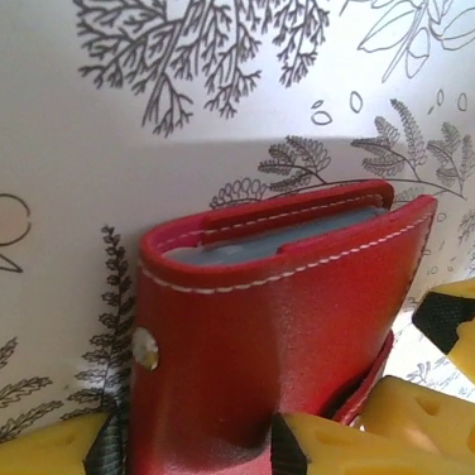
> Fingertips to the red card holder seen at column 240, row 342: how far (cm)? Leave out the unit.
2.8
